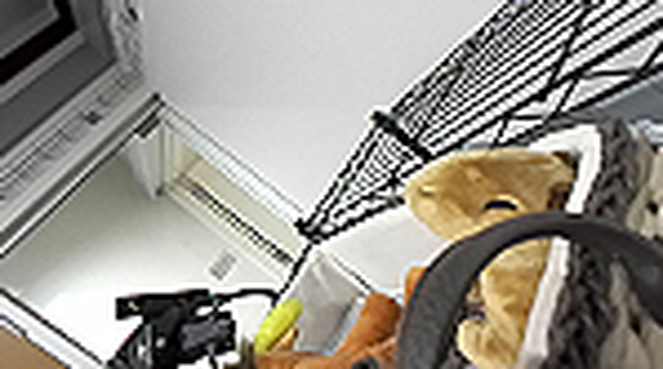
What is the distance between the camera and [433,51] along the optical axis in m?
0.668

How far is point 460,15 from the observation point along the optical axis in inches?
23.33

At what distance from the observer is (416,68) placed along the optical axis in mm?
720

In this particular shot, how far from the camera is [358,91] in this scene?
2.789 ft

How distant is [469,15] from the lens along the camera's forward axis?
584mm

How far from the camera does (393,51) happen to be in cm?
71.6

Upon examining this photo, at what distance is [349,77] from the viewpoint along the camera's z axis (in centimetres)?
83.5

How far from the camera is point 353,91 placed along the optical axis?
0.857 metres

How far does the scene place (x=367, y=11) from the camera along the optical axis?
0.681 m
